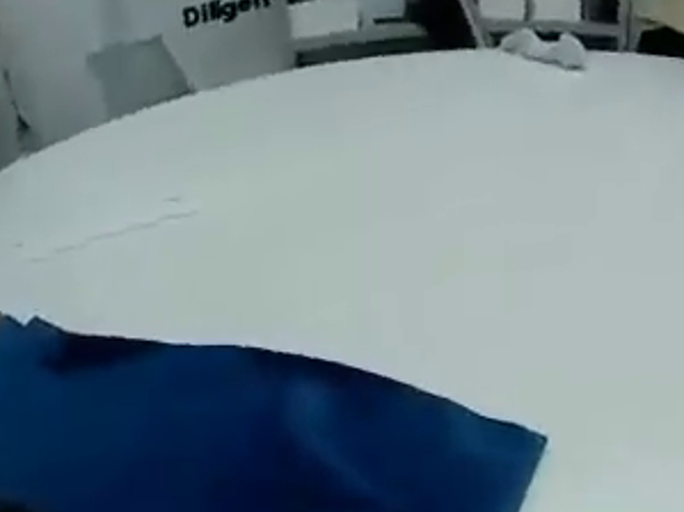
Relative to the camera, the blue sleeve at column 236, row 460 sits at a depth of 6.9 in.
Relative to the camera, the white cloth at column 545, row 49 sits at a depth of 28.7 in.
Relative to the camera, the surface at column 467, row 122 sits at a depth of 18.7 in.
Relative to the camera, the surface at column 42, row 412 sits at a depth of 8.6 in.
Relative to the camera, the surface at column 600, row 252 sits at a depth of 9.8 in.
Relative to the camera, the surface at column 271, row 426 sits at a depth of 7.3 in.
